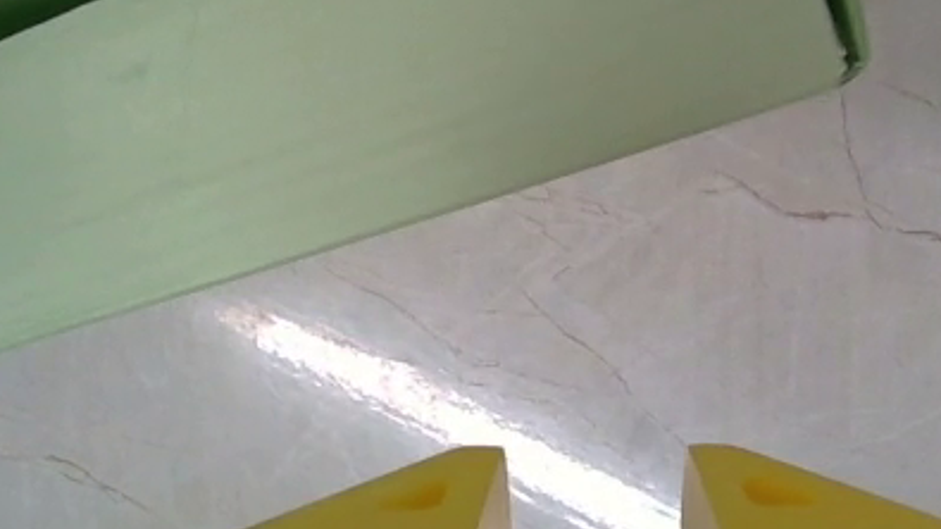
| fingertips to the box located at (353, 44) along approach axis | 32 mm |
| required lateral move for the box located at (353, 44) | left |
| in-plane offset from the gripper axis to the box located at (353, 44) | 27 mm to the left, then 35 mm up |
